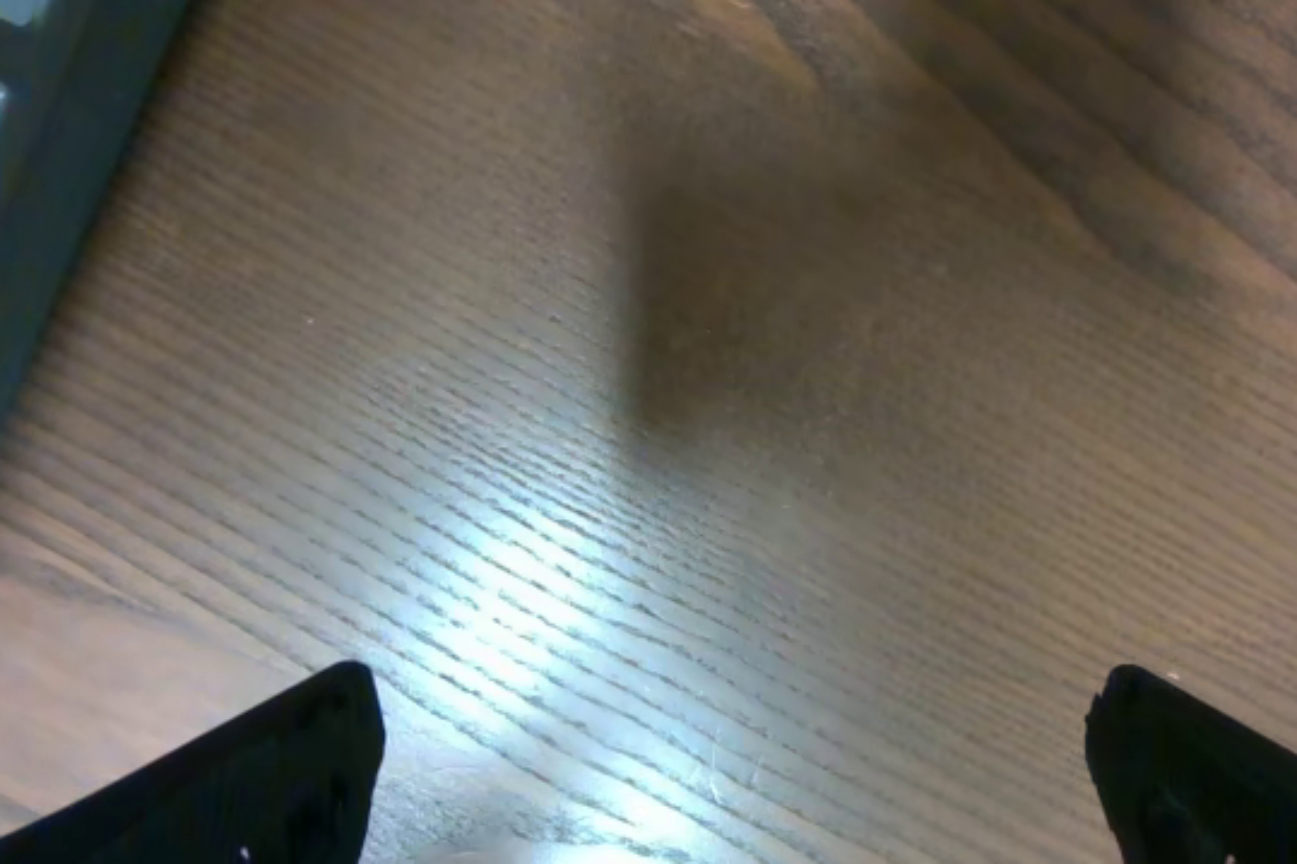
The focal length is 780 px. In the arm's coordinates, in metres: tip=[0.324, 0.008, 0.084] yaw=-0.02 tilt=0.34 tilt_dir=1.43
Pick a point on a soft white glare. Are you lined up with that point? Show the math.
Soft white glare: pixel (535, 610)
Going straight down, the gripper lands at: (709, 525)
Gap right in the picture ≈ -0.044 m
Gap up in the picture ≈ -0.022 m
Picture right, in the arm's axes = (cos(yaw), sin(yaw)) = (cos(-0.02), sin(-0.02)) = (1.000, -0.020)
Picture up, in the arm's axes = (-sin(yaw), cos(yaw)) = (0.020, 1.000)
Move = gap right * picture right + gap up * picture up = -0.044 * (1.000, -0.020) + (-0.022) * (0.020, 1.000) = (-0.044, -0.021) m
New position = tip + move = (0.324, 0.008) + (-0.044, -0.021) = (0.280, -0.013) m
Length of the move = sqrt((-0.044)^2 + (-0.021)^2) = 0.049 m
Lined up (within 0.02 m)? 0.049 >= 0.02, so no
